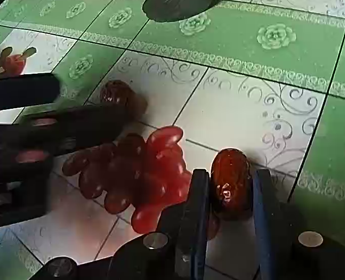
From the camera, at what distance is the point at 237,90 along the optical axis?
15.8 cm

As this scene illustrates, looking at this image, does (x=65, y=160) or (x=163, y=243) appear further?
(x=65, y=160)

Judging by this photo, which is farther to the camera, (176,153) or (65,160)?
(65,160)

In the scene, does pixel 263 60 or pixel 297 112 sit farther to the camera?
pixel 263 60

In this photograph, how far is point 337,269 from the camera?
0.063 m

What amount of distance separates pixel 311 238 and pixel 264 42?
0.412ft

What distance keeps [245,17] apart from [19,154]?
0.518ft

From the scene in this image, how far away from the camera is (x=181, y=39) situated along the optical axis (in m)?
0.193

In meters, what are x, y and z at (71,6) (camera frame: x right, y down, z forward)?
(-0.104, -0.126, 0.278)

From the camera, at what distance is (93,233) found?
5.76 inches

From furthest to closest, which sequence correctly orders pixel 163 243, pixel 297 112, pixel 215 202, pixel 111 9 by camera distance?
pixel 111 9, pixel 297 112, pixel 215 202, pixel 163 243

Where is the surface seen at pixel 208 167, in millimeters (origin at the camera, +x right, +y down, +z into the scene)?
(16, 13, 141)

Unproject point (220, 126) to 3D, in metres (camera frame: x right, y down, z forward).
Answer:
(0.023, -0.006, 0.150)

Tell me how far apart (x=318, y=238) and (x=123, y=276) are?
0.168 ft

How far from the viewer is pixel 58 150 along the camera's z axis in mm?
114

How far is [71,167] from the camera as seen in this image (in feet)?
0.564

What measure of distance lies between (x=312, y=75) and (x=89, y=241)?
0.140 metres

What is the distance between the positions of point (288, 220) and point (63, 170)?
130 mm

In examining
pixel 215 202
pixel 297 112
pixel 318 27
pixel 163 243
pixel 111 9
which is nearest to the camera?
pixel 163 243

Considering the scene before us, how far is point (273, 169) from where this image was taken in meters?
0.130

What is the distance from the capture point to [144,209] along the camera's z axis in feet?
0.469

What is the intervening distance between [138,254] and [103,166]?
0.092m

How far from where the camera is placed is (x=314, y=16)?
165mm
